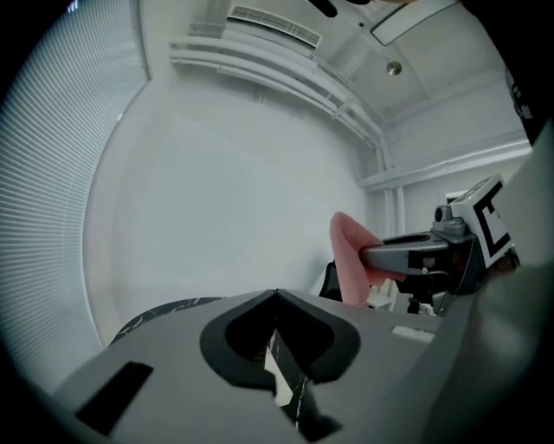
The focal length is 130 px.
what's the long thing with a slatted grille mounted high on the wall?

it looks like an air conditioner or vent

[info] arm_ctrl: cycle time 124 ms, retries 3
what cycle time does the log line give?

the log gives a cycle time of 124 ms.

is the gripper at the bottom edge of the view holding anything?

no, it doesn't look like it's holding anything.

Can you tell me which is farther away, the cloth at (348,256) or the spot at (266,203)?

The spot at (266,203).

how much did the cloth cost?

i can't tell what it cost from a photo.

